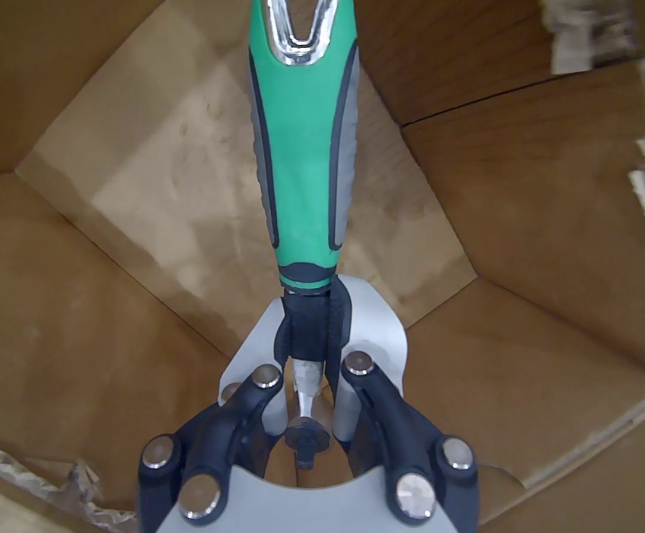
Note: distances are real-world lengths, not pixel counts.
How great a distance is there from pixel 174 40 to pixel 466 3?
0.162m

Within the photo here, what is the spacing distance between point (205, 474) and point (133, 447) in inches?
4.21

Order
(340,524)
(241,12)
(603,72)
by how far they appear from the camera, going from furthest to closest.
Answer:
1. (241,12)
2. (603,72)
3. (340,524)

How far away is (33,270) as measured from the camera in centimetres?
14.5

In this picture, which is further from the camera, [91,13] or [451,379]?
[451,379]

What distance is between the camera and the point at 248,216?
21.7cm

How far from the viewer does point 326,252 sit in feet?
0.320

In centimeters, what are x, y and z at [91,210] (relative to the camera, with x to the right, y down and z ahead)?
(-15.8, -3.7, 19.7)

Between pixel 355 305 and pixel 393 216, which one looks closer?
pixel 355 305

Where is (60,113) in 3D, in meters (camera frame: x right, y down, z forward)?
(-0.160, -0.093, 0.174)

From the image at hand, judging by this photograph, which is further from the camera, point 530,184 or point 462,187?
point 462,187

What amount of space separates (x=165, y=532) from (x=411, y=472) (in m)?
0.054

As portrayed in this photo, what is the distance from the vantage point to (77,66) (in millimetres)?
154

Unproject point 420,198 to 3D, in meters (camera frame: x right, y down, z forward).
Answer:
(0.073, -0.048, 0.228)

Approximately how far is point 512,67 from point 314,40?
0.075 m

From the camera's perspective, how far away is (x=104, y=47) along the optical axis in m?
0.158

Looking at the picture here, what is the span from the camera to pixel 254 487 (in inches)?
2.37

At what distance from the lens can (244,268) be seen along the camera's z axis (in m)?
0.229

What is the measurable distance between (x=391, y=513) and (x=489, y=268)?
8.05 inches

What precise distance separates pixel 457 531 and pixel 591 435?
132 millimetres

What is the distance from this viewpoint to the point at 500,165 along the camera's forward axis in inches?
5.48

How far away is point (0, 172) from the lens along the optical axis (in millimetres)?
169

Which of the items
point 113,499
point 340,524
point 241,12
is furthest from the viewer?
point 241,12
